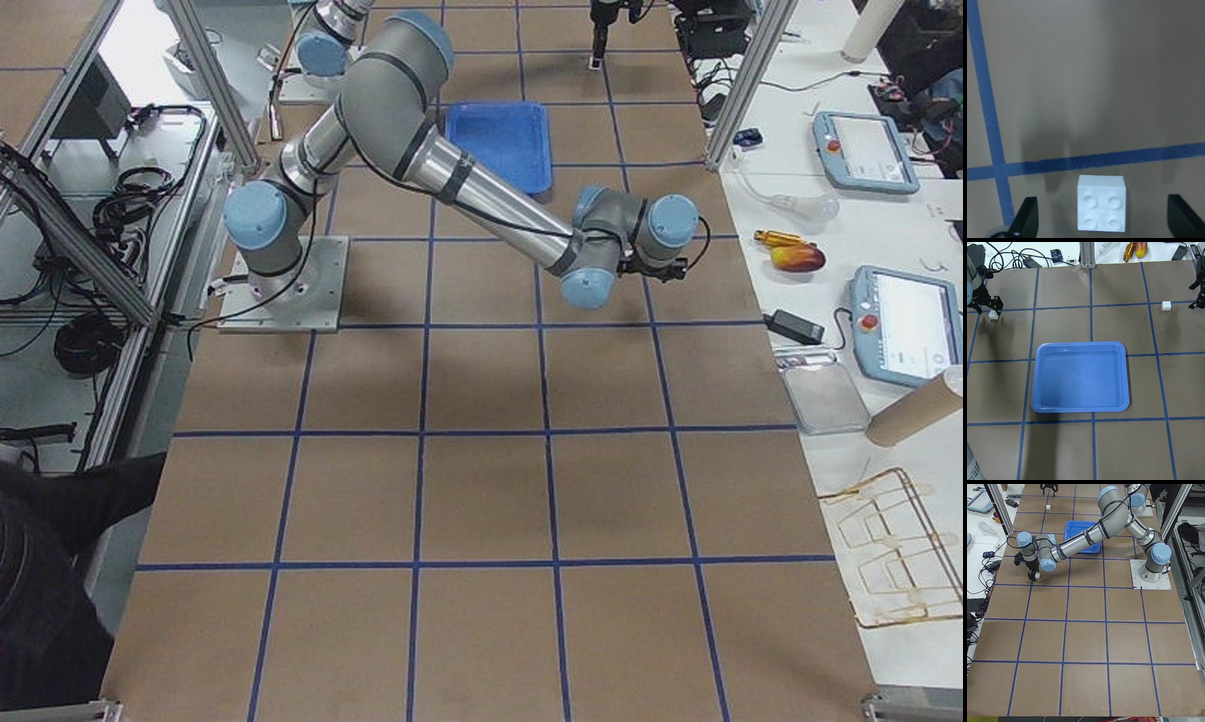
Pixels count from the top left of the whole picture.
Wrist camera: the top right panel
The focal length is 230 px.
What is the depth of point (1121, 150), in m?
0.167
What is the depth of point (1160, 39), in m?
0.155
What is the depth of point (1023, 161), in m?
0.172
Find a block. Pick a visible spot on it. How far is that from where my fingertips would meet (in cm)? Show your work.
Where the fingertips would meet: pixel (1101, 202), depth ≈ 16.0 cm
Block: pixel (1101, 210), depth ≈ 15.2 cm
Ahead = object depth - fingertip depth = 15.2 - 16.0 = -0.8 cm
Right of the fingertips ≈ 0.0 cm
Down from the fingertips ≈ 0.3 cm
Straight-line distance = √(ahead² + right² + down²) = √((-0.8)² + 0.0² + 0.3²) = 0.9 cm
